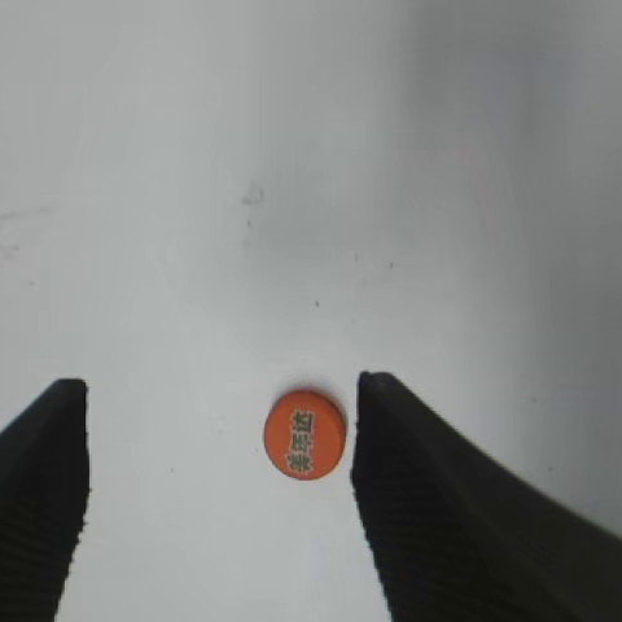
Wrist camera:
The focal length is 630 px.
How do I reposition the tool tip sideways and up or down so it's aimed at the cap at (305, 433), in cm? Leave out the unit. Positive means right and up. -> +3.2, -7.3
